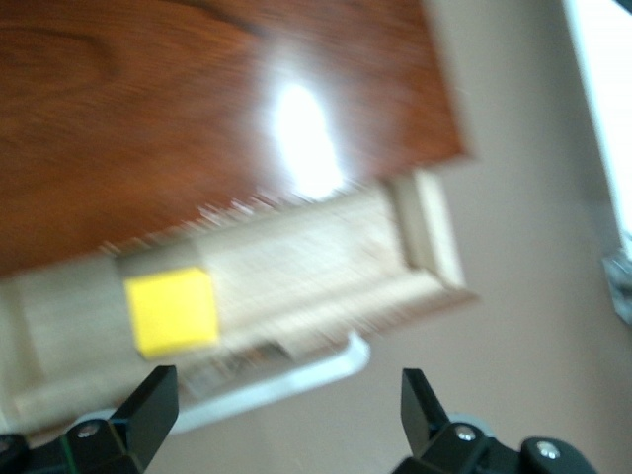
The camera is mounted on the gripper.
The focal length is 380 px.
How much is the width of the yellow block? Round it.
5 centimetres, roughly.
